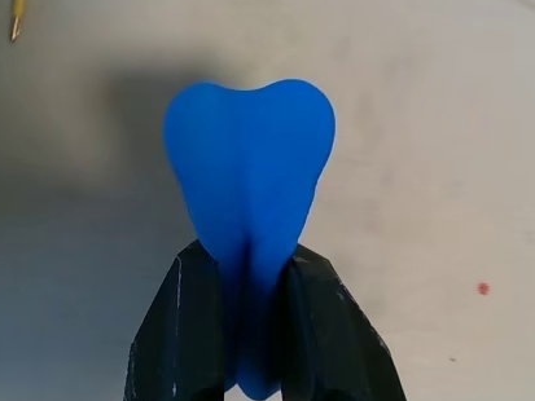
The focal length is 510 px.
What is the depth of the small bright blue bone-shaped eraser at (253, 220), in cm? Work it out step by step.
Actual size ≈ 6.7 cm
Opposite edges: (248, 91), (262, 397)
Apparent size = √((262 - 248)² + (397 - 91)²) = 306 px
Distance from the camera = focal length × actual size / apparent size = 510 × 6.7 / 306 = 11.2 cm
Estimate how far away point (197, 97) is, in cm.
10.0
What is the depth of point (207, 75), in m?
0.148
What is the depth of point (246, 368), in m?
0.113
